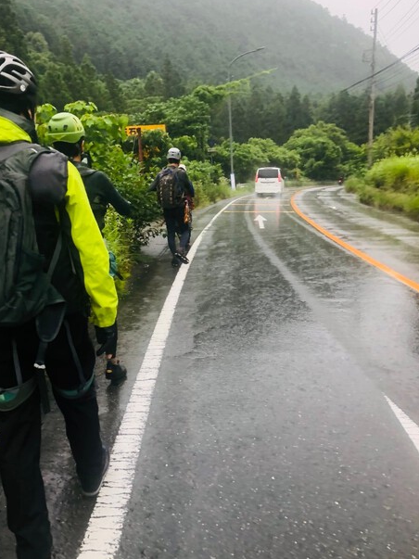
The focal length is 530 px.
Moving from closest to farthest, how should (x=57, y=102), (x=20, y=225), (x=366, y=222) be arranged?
(x=20, y=225) < (x=366, y=222) < (x=57, y=102)

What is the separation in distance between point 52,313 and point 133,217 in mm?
7104

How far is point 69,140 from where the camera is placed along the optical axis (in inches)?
142

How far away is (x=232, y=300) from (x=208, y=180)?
27.4 meters

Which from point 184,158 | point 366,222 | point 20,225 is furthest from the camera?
point 184,158

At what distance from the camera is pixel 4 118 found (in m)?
2.13

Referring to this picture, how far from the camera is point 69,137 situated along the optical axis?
358 cm

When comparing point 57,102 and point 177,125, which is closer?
point 177,125

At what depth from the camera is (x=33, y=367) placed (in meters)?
2.24

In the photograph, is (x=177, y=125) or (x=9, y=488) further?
(x=177, y=125)

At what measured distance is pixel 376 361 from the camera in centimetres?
443

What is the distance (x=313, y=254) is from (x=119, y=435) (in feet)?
23.7

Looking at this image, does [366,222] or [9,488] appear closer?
[9,488]

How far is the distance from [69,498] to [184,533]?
0.69m

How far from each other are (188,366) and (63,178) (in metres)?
2.64

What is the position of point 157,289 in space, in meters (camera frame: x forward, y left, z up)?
(7.45, 0.74, -0.14)

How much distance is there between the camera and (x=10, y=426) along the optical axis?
2197mm

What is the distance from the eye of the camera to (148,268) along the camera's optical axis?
9.09 meters

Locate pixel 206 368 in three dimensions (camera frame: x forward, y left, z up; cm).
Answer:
(438, 3, -74)

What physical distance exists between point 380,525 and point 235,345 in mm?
2610

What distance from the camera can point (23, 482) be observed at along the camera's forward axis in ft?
7.27

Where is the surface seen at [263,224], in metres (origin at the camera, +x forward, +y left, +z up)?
(15.85, -1.63, 1.65)

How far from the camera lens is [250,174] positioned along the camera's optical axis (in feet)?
221
